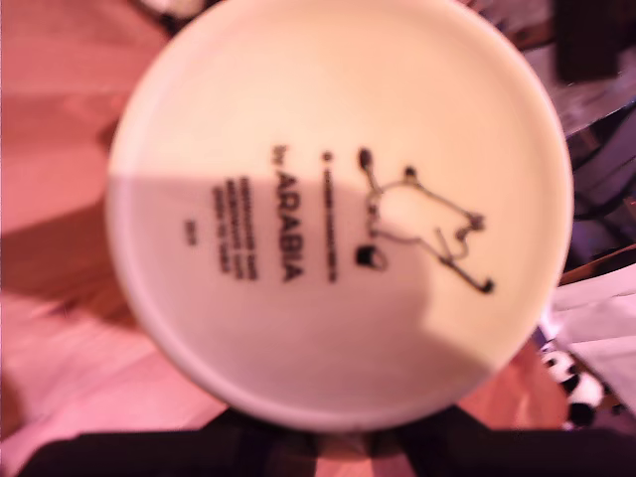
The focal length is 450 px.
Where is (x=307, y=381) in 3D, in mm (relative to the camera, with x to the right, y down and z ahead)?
(-3, 21, 70)

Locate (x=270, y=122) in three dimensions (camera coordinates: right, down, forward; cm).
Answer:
(-0.9, -2.0, 7.1)

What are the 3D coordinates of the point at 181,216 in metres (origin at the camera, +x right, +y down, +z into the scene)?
(-0.023, -0.005, 0.070)

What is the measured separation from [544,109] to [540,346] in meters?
0.683

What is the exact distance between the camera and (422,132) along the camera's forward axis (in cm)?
7.1

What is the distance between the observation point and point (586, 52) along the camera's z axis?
0.204 metres

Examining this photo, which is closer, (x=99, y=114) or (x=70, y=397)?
(x=70, y=397)

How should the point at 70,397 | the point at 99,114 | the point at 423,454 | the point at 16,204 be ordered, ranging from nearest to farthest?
the point at 423,454 → the point at 70,397 → the point at 16,204 → the point at 99,114

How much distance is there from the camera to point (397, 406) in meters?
0.069

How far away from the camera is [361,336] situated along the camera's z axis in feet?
0.236

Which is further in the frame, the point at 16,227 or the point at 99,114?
the point at 99,114

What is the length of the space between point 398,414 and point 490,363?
16mm

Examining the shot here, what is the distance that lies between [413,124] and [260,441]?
54 millimetres

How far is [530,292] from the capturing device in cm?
7.1

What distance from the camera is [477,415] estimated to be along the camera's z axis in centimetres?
47.2

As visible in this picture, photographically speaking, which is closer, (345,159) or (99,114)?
(345,159)

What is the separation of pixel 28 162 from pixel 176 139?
0.820 feet

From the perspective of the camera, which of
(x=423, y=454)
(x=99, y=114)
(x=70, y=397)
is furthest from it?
(x=99, y=114)

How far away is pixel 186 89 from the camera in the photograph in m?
0.068

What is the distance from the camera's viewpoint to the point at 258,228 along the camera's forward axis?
0.072 m

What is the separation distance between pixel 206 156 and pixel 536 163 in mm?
52

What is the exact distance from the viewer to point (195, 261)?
2.79 inches
